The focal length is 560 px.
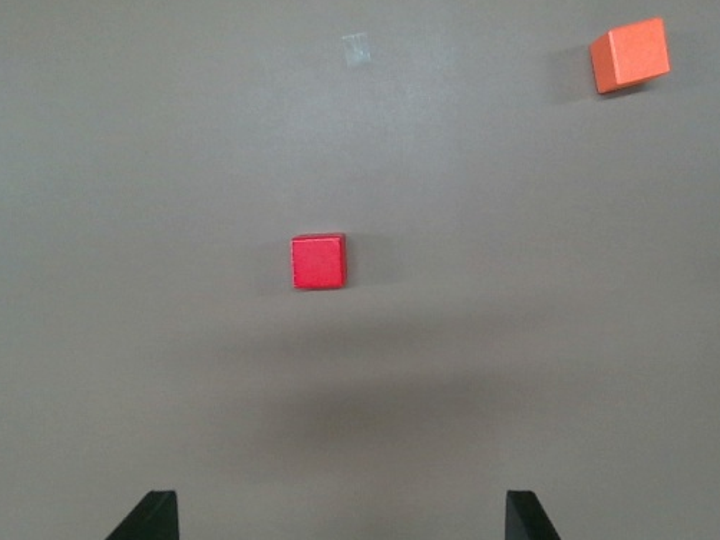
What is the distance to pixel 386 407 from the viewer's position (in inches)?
23.78

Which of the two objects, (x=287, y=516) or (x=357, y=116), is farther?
(x=287, y=516)

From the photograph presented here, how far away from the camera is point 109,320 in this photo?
602mm

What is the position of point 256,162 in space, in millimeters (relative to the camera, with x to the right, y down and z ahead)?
(-105, -109, 573)

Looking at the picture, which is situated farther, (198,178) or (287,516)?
(287,516)

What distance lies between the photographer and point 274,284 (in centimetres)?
59.0

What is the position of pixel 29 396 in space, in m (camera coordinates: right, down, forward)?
(-0.366, 0.140, 0.618)

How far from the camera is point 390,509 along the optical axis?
2.034 ft

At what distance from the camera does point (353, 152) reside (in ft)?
1.862

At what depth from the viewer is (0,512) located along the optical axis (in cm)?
64.0

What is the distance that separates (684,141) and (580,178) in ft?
0.363

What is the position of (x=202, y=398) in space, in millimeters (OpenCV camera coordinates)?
(-172, 142, 611)

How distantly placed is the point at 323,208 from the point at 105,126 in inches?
9.21

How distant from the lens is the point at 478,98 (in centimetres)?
55.5

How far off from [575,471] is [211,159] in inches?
20.48

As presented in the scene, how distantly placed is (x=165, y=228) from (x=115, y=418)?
22.3cm

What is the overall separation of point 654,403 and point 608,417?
0.052 meters

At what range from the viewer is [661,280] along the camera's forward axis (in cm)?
57.3

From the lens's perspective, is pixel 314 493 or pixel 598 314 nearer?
pixel 598 314

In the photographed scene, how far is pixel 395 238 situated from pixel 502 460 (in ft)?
0.906

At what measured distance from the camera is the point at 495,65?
1.804 ft
